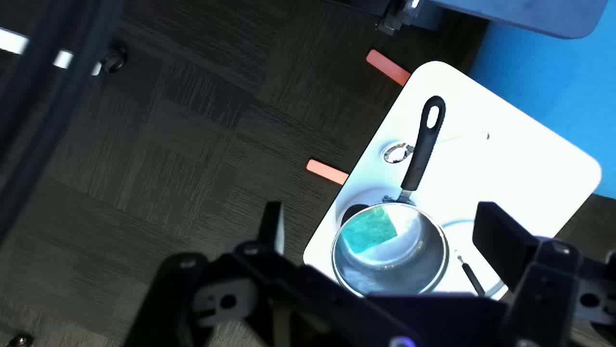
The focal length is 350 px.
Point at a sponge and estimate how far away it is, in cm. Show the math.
Location: (370, 230)
Opposite edges: (345, 241), (390, 218)
Size in pixels = sqrt((390 - 345)^2 + (241 - 218)^2) = 51 px
True size: about 8.7 cm
Depth = focal length * true size / size in pixels = 350 * 8.7 / 51 = 59.7 cm
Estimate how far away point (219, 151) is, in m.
1.22
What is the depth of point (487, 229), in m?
0.15
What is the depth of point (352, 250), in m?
0.62
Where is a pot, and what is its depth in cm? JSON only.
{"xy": [420, 267], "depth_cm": 58.3}
